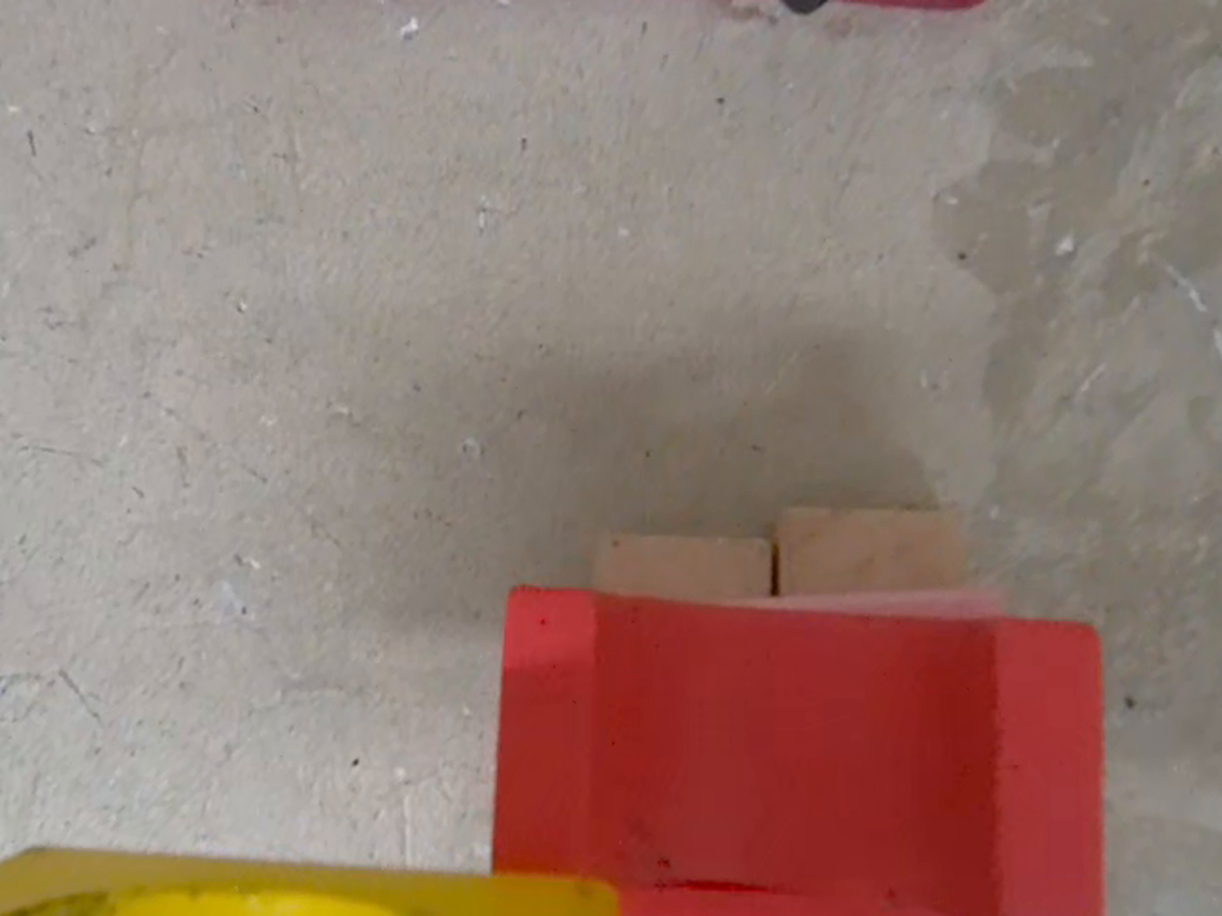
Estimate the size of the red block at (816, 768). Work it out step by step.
True span ≈ 5.8 cm
Edge pixels: (498, 747), (1101, 787)
Apparent span = √((1101 − 498)² + (787 − 747)²) = 604 px
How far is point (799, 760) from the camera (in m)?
0.140
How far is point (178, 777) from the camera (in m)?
0.198
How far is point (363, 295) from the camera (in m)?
0.205
